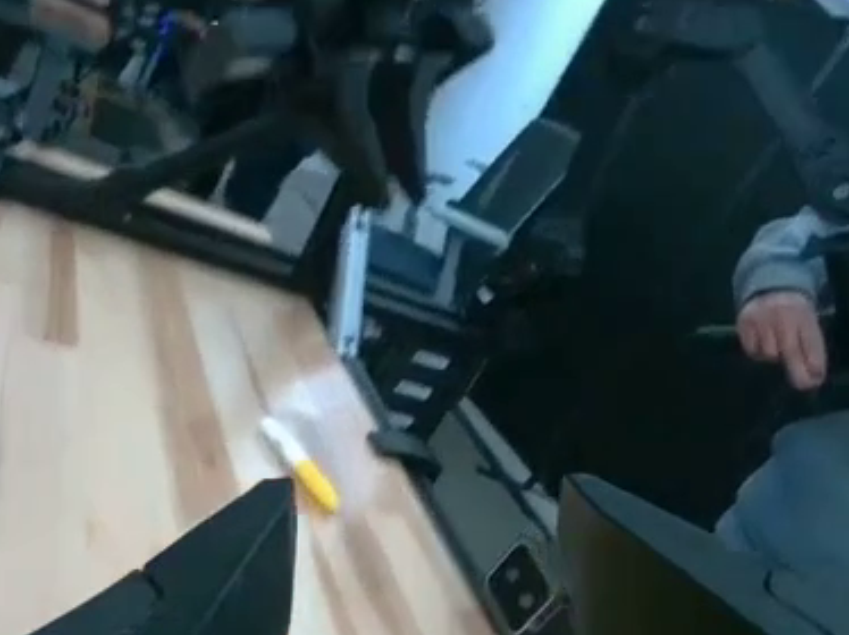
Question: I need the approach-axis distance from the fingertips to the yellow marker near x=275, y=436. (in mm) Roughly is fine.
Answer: Looks like 352 millimeters.

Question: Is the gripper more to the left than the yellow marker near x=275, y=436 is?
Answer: no

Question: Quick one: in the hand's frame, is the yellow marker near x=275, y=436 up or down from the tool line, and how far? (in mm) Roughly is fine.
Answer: The gripper should go 143 millimeters down.

